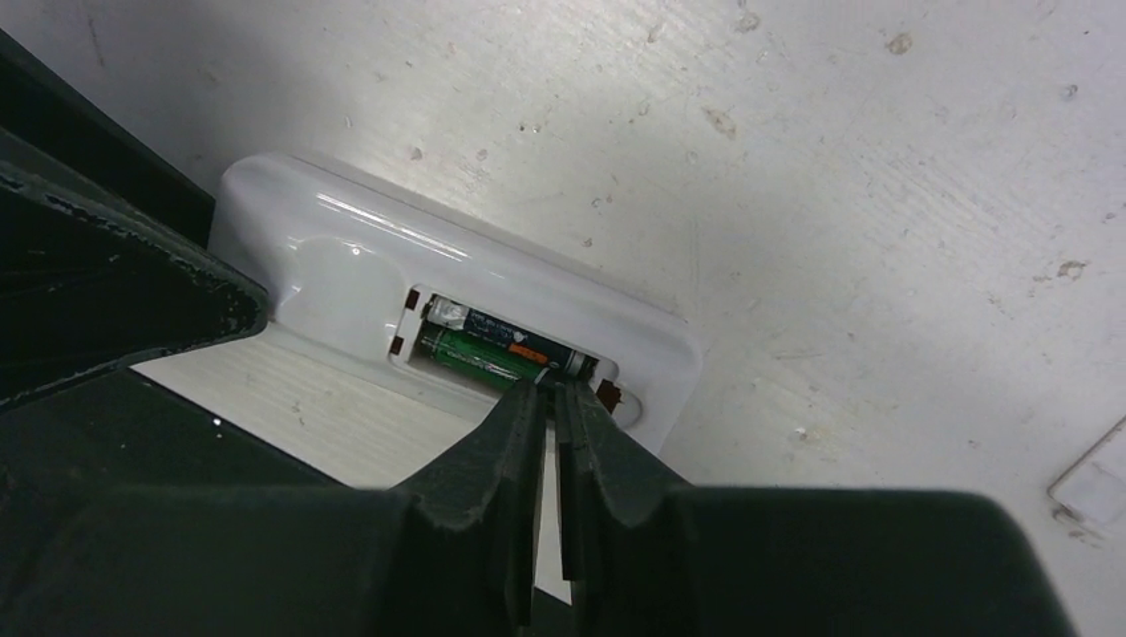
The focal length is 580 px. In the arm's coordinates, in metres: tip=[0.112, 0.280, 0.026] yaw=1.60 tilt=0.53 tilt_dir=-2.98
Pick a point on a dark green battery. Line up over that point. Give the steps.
Dark green battery: pixel (458, 351)
Where the gripper would land: (553, 355)
Gap right in the image ≈ -0.023 m
Gap up in the image ≈ 0.010 m
Image right, in the arm's axes = (cos(yaw), sin(yaw)) = (cos(1.60), sin(1.60)) = (-0.029, 1.000)
Image up, in the arm's axes = (-sin(yaw), cos(yaw)) = (-1.000, -0.029)
Move = gap right * image right + gap up * image up = -0.023 * (-0.029, 1.000) + 0.010 * (-1.000, -0.029) = (-0.009, -0.023) m
New position = tip + move = (0.112, 0.280) + (-0.009, -0.023) = (0.103, 0.257) m
Distance to move = sqrt((-0.009)^2 + (-0.023)^2) = 0.025 m
Lined up before moving (within 0.02 m)? 0.025 >= 0.02, so no
